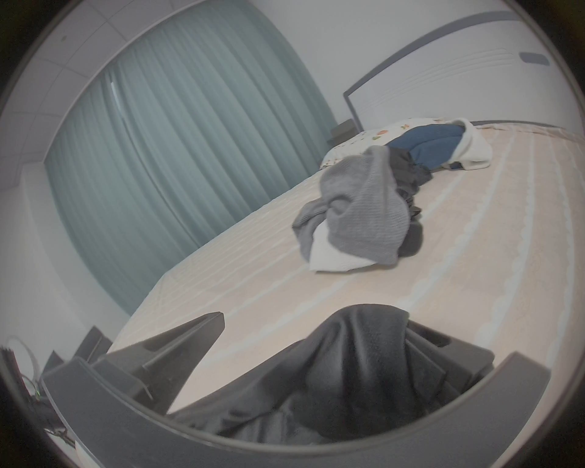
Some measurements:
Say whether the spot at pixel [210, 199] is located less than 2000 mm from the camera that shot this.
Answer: Yes
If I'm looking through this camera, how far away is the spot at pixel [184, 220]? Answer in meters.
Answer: Approx. 1.240 m
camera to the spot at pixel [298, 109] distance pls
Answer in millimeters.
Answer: Approx. 1205 mm
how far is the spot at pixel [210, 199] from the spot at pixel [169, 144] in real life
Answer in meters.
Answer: Approx. 0.622 m
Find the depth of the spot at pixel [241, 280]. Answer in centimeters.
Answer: Approx. 32.9 cm
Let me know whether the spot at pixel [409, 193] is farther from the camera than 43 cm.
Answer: No
